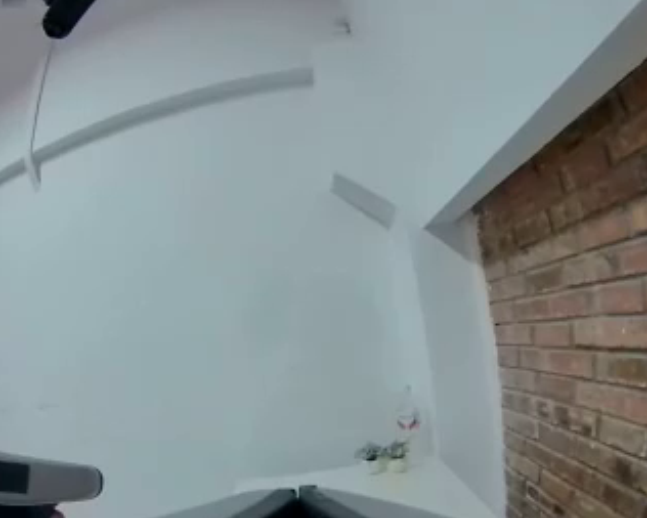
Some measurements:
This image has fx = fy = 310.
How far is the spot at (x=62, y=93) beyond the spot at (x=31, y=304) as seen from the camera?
0.200 metres
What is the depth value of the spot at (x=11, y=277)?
1.006 metres
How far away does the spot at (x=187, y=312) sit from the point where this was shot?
0.985 metres
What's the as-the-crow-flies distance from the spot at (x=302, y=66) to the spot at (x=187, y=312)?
1.032 metres
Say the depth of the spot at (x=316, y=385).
0.928 metres
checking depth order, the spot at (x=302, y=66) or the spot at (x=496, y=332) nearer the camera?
the spot at (x=496, y=332)
